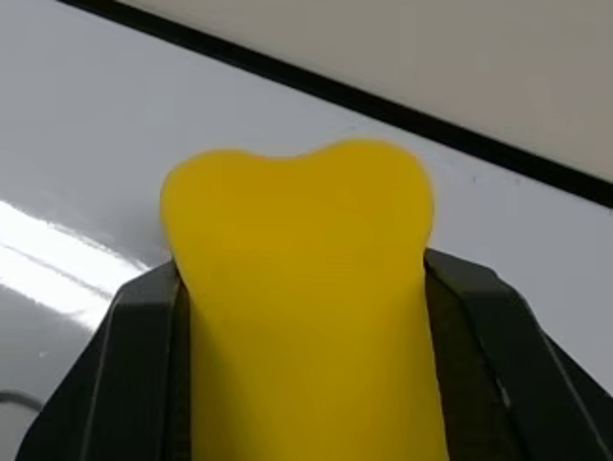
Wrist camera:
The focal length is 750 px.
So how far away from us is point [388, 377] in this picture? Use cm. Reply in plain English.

The range from the camera to point [388, 377] is 8.7 cm.

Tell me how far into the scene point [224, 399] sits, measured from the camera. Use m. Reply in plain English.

From the lens, point [224, 399] is about 0.086 m away.

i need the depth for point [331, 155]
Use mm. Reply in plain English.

In camera coordinates, point [331, 155] has a depth of 97 mm.

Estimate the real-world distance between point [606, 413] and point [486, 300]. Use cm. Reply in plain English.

A string stretched from point [606, 413] to point [486, 300] would measure 1.8 cm.

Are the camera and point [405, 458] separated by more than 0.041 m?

Yes.

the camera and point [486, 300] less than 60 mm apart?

No.

